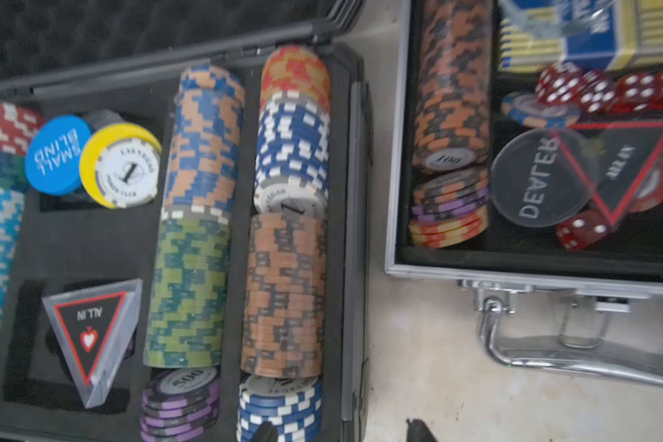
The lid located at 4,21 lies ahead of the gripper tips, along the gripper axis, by 19.3 centimetres.
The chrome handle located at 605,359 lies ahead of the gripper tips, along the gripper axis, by 5.5 centimetres.
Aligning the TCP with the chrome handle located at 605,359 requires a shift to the right.
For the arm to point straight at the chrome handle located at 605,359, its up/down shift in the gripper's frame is 3.2 centimetres down.
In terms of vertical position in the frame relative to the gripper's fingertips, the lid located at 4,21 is further up.
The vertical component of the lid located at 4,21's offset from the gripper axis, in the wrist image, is 12.3 centimetres up.
